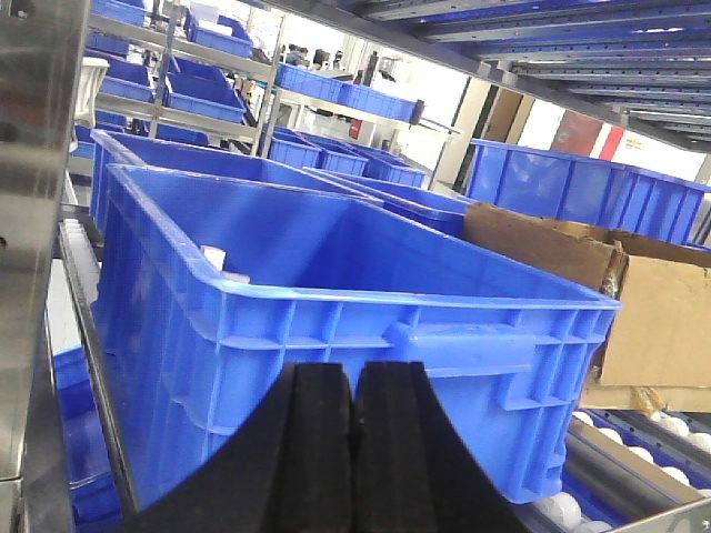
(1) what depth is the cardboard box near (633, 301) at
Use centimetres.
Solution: Approximately 63.4 cm.
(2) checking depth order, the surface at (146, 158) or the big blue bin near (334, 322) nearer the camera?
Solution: The big blue bin near (334, 322).
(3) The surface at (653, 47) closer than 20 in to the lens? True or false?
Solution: False.
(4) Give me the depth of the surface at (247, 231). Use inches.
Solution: Approximately 26.9 in.
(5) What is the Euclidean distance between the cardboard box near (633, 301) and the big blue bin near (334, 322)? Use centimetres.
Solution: Approximately 49.1 cm.
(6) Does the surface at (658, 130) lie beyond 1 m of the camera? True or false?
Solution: True.
